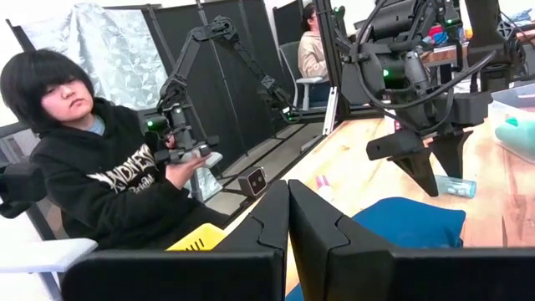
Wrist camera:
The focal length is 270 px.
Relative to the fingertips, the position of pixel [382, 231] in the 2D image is lower.
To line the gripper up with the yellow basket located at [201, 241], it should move 9.9 centimeters to the left and 19.2 centimeters down.
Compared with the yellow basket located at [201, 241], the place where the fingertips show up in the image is higher.
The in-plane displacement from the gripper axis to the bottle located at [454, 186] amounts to 25.9 centimeters to the right and 13.0 centimeters down.
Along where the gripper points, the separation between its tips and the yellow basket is 20.7 centimeters.
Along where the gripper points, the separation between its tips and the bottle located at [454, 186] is 24.6 centimeters.
